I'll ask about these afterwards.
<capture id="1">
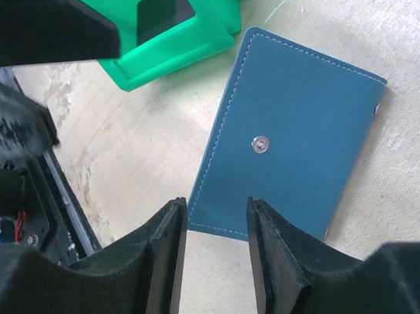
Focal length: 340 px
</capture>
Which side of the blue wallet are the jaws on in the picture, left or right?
left
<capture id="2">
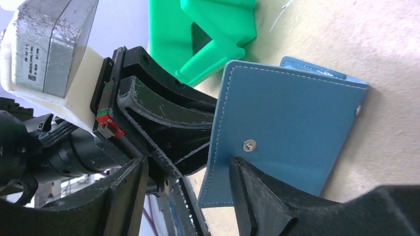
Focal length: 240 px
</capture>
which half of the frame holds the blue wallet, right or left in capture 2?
right
